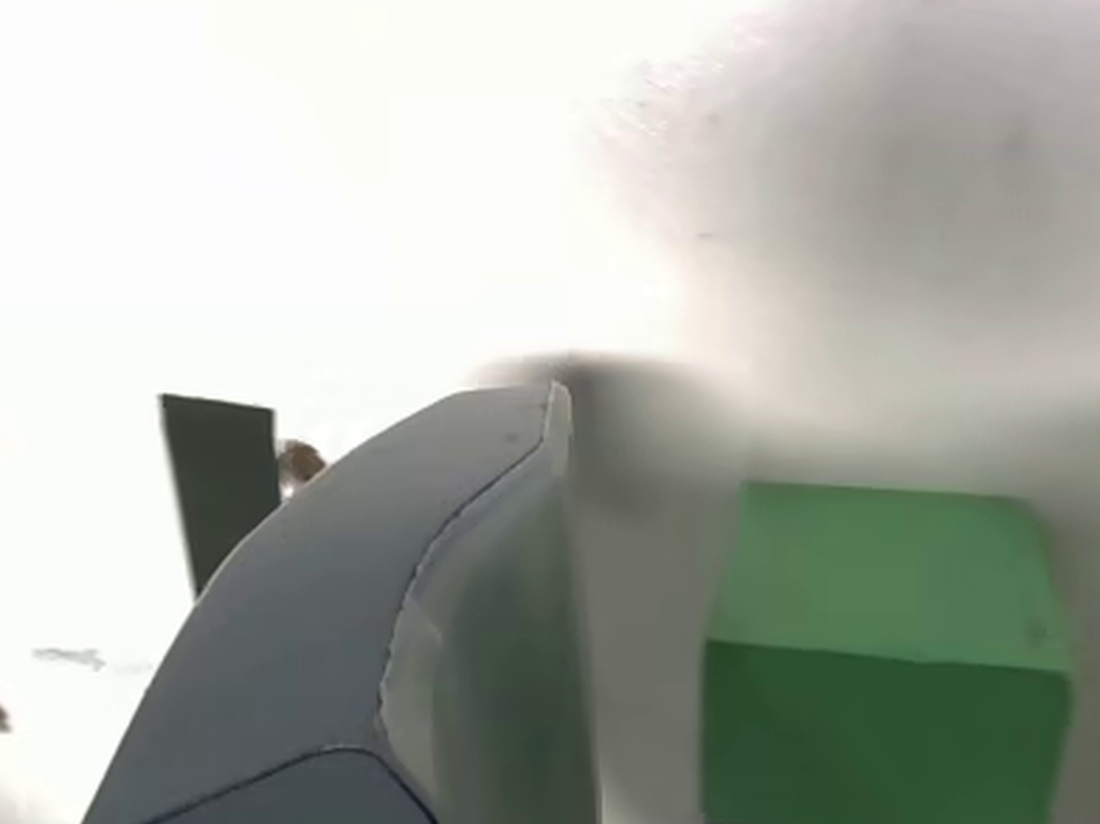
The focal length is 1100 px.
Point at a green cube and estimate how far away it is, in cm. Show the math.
Location: (890, 696)
Endpoints: (704, 662), (1069, 684)
Size in the image = sqrt((1069 - 704)^2 + (684 - 662)^2) = 366 px
Physical size: about 3.8 cm
Depth = focal length * physical size / size in the image = 1100 * 3.8 / 366 = 11.4 cm
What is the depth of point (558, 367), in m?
0.156
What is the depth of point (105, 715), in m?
0.213
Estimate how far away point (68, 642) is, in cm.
20.6
